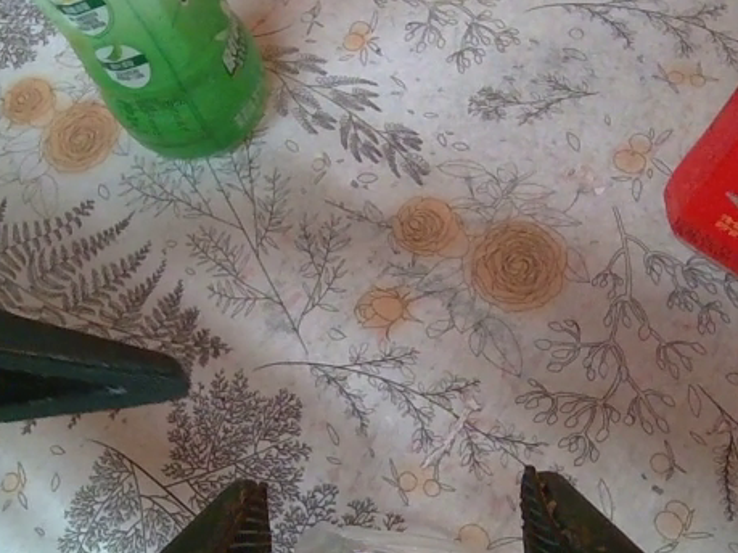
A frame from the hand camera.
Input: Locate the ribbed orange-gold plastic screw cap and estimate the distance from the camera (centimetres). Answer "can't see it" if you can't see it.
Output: can't see it
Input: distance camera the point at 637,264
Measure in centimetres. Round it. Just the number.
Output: 24
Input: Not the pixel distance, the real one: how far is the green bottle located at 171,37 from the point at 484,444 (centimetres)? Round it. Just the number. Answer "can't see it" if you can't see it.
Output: 18
